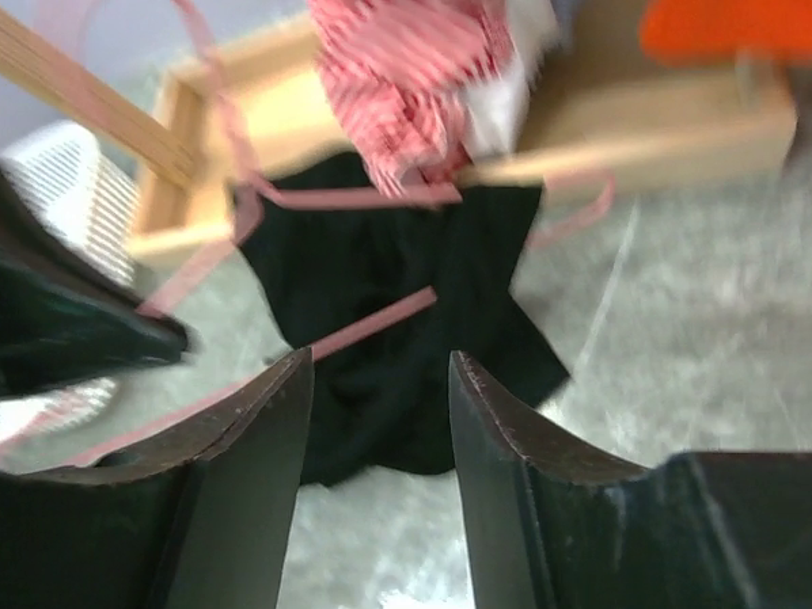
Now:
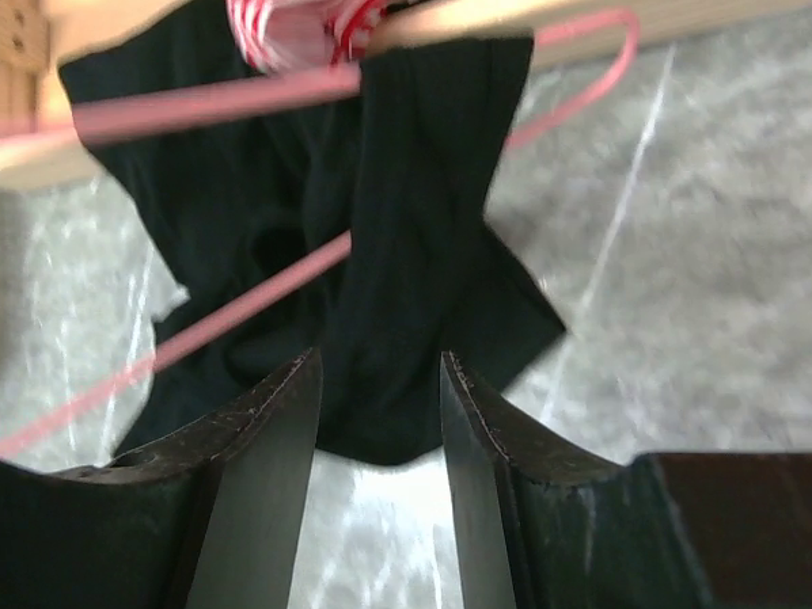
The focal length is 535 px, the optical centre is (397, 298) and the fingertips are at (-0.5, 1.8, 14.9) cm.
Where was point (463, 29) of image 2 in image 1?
[501, 178]
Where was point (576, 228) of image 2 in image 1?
[576, 308]
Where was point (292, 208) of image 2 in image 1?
[384, 284]
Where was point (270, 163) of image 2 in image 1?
[368, 257]
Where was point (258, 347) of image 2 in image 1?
[353, 377]
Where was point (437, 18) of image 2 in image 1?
[487, 172]
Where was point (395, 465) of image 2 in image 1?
[439, 475]
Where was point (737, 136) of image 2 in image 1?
[680, 255]
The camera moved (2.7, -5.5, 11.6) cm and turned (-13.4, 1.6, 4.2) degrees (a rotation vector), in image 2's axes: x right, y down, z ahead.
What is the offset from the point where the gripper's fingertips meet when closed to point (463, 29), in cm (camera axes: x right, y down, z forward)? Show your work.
Same point in image 1: (501, 178)
Lens distortion: small, but there's too little parallax to triangulate reliably
Estimated depth ≈ 23.1 cm
Right of the camera = (x − centre x) × depth / focal length = (463 − 397) × 23.1 / 535 = 2.8 cm
Down from the camera = (y − centre y) × depth / focal length = (29 − 298) × 23.1 / 535 = -11.6 cm
From the fingertips = (right, down, depth) − fingertips = (2.8, -11.6, 23.1) − (-0.5, 1.8, 14.9) = (3.3, -13.4, 8.2) cm
Would the fingertips close on that exact spot? no
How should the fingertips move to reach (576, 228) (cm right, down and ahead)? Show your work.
Same point in image 1: (576, 308)
Lens distortion: small
Without the rotation = (576, 308) rotated by (13.4, -1.6, -4.2) degrees = (560, 169)
Disparity in y = 169 − 228 = -59 px
Pixels from centre = 169 − 298 = -129 px
Depth = (focal length × move down − pixels from centre × move ahead) / disparity = (535 × (-5.5) − (-129) × 11.6) / (-59) = (-2942.5 − (-1496.4)) / (-59) = -1446.1 / (-59) = 24.5 cm
Right of the camera = (x − centre x) × depth / focal length = (576 − 397) × 24.5 / 535 = 8.2 cm
Down from the camera = (y − centre y) × depth / focal length = (228 − 298) × 24.5 / 535 = -3.2 cm
From the fingertips = (right, down, depth) − fingertips = (8.2, -3.2, 24.5) − (-0.5, 1.8, 14.9) = (8.7, -5.0, 9.6) cm
Would the fingertips close on that exact spot? no
